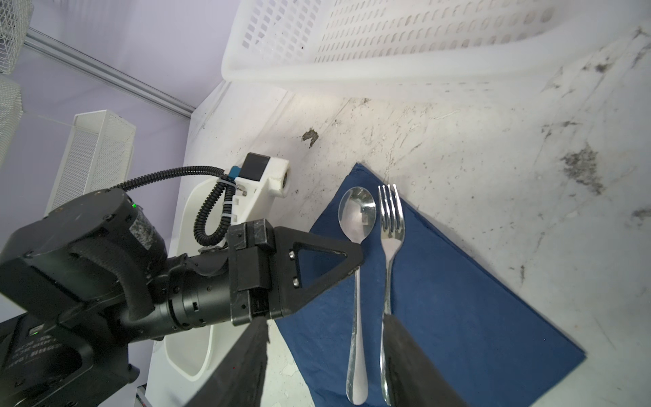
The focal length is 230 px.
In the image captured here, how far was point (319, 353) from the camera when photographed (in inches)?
9.16

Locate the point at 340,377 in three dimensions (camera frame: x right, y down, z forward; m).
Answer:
(0.017, 0.158, 0.213)

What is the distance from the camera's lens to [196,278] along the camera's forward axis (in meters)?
0.181

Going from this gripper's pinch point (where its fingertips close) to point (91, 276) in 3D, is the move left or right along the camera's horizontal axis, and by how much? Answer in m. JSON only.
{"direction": "left", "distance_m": 0.140}

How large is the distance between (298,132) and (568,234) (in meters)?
0.291

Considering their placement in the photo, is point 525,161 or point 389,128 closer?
point 525,161

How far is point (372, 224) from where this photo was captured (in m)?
0.223

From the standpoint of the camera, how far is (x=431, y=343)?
6.73 inches

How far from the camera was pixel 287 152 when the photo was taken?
0.344 meters

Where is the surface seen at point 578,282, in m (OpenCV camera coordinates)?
(0.149, 0.047, 0.132)

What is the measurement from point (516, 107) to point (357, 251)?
158 millimetres

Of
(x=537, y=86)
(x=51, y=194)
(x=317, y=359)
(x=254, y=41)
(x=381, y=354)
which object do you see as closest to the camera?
(x=537, y=86)

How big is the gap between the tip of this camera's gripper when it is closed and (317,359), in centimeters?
17.3

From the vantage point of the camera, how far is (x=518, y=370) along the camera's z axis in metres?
0.139

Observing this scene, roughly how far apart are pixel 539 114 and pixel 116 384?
349mm

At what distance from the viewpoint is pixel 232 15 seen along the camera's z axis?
474 mm

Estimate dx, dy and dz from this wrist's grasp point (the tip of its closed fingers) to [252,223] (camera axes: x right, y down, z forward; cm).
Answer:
(-5.2, -3.2, 8.0)

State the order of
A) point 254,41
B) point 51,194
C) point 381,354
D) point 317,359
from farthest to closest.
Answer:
point 51,194
point 254,41
point 317,359
point 381,354

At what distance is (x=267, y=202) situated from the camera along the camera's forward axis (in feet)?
0.753

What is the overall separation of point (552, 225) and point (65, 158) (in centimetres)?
81.4

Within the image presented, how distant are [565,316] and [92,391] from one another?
0.996 ft

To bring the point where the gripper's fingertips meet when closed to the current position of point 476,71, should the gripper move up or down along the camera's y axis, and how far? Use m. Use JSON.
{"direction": "up", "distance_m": 0.099}

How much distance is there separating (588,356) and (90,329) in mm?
309

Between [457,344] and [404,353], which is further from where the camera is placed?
[457,344]

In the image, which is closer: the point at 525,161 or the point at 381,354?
the point at 525,161

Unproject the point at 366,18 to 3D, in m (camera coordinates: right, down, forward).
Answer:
(0.054, -0.204, 0.280)

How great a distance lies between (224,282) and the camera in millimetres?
179
